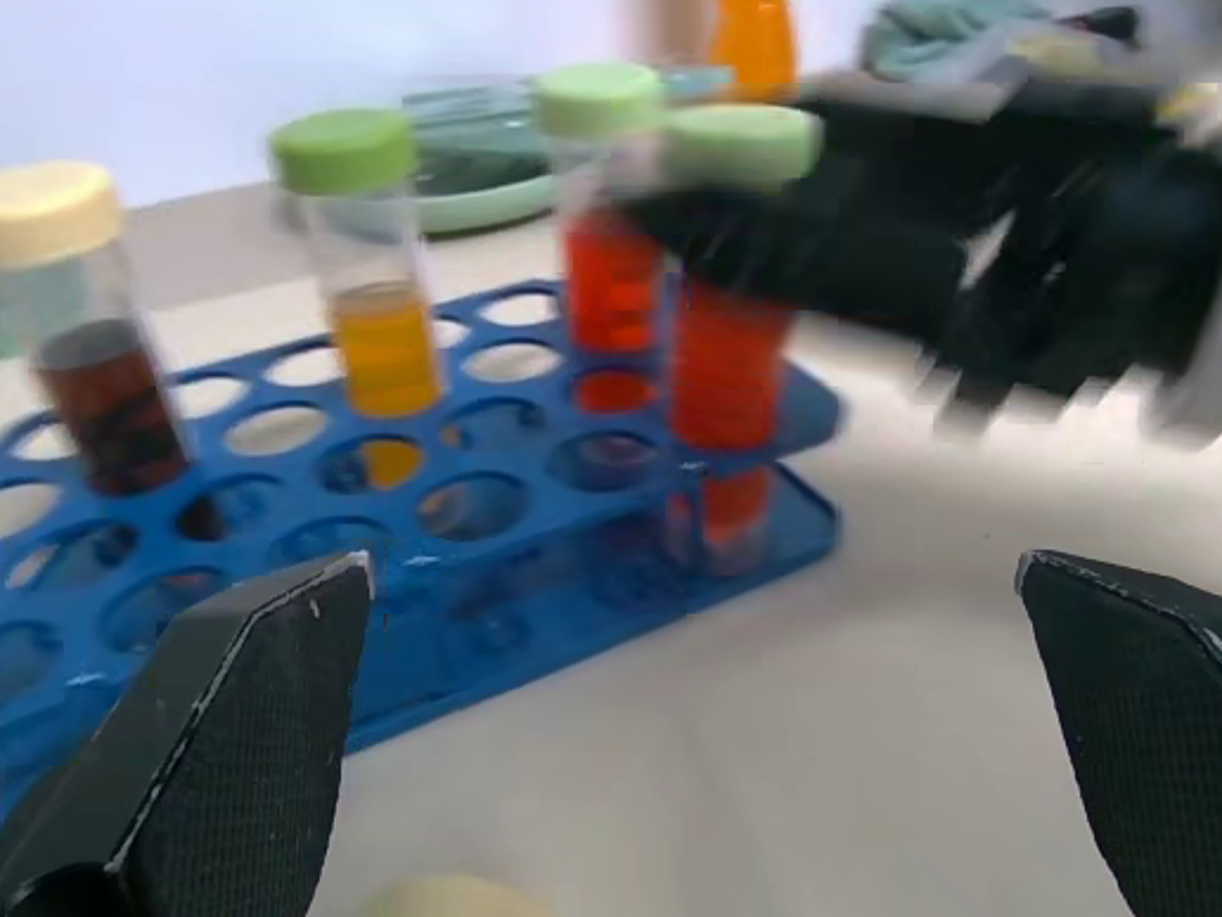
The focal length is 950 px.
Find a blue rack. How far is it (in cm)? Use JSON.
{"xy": [481, 629], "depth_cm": 24.9}
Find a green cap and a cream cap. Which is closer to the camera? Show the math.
Green cap: at (344, 150), depth ≈ 21.4 cm
Cream cap: at (20, 216), depth ≈ 19.4 cm
Depths: 19.4 < 21.4
Closer: cream cap
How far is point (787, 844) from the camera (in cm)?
19.6
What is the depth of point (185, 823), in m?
0.061
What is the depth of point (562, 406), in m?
0.261
